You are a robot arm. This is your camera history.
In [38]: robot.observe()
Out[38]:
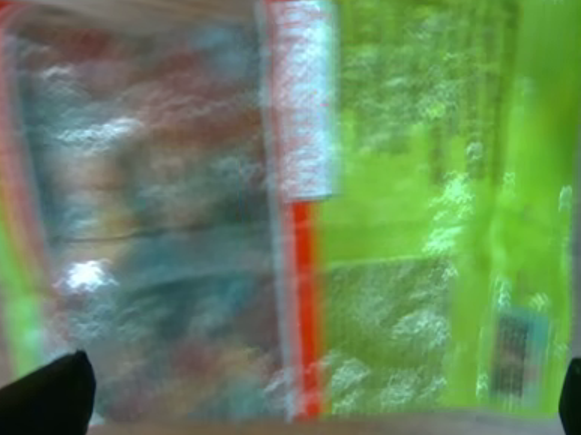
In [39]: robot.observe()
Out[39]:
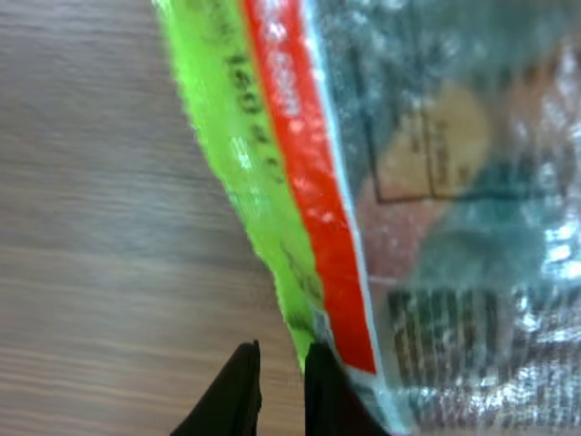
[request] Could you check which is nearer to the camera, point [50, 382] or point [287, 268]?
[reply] point [287, 268]
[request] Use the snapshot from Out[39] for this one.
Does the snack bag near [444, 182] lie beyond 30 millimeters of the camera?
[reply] yes
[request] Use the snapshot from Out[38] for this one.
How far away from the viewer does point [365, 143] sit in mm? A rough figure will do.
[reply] 144 millimeters
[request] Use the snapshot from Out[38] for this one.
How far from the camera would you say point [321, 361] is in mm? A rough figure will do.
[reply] 174 millimeters
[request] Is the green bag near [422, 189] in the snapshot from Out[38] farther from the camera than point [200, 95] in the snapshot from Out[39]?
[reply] yes
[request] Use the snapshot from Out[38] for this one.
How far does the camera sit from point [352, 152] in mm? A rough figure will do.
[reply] 146 millimeters
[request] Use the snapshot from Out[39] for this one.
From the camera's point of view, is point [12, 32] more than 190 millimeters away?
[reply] no
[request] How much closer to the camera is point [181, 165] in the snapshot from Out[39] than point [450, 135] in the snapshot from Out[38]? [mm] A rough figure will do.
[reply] 54 millimeters
